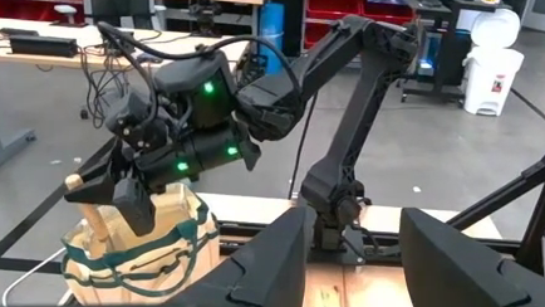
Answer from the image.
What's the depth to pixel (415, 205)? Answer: 234 cm
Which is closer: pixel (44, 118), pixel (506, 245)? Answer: Pixel (506, 245)
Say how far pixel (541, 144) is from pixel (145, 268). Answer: 353 cm
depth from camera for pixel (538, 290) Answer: 6 cm
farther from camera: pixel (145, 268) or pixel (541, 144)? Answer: Pixel (541, 144)
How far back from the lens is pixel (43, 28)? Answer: 230 cm
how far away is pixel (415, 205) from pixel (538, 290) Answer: 244 cm
